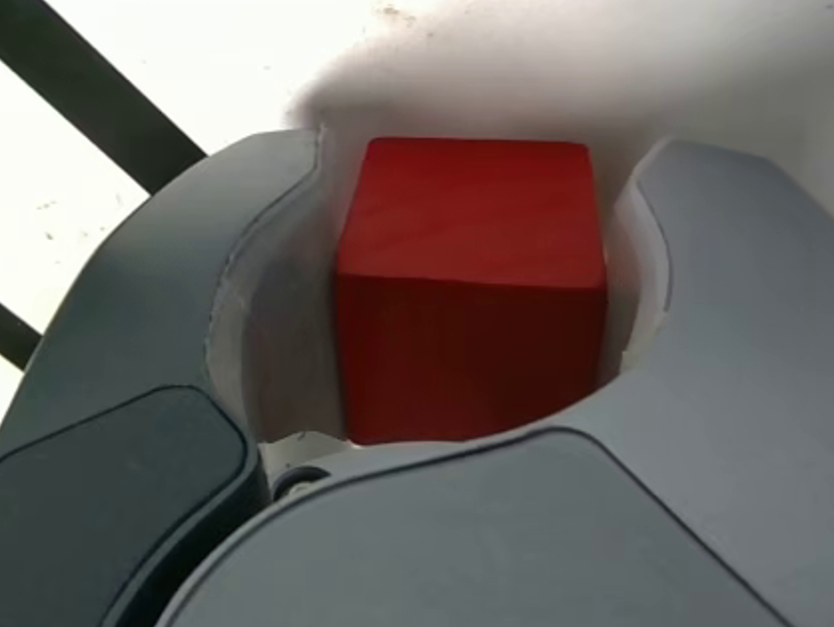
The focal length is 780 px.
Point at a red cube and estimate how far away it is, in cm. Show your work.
Position in the image: (467, 272)
Endpoints: (334, 290), (605, 290)
Size in the image = 605 − 334 = 271 px
Actual size ≈ 3.8 cm
Depth = focal length × actual size ÷ size in the image = 780 × 3.8 ÷ 271 = 10.9 cm
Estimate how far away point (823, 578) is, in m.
0.052
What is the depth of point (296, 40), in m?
0.139
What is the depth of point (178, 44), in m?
0.144
